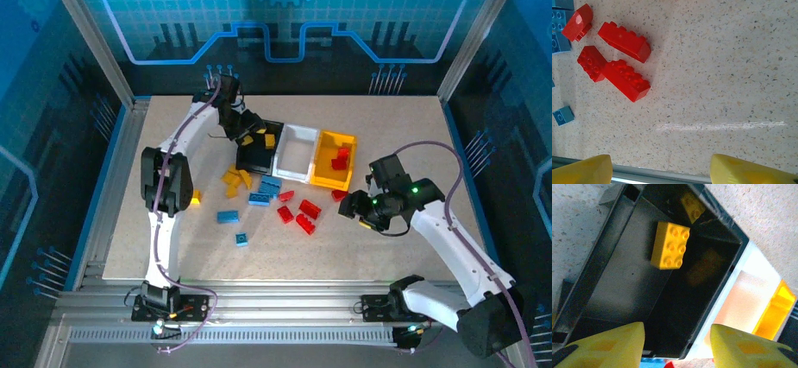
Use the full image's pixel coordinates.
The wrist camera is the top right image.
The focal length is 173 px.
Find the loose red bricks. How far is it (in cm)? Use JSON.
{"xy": [624, 41], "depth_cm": 20.6}
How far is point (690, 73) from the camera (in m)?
0.215
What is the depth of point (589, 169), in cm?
7.2
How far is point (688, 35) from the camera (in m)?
0.202
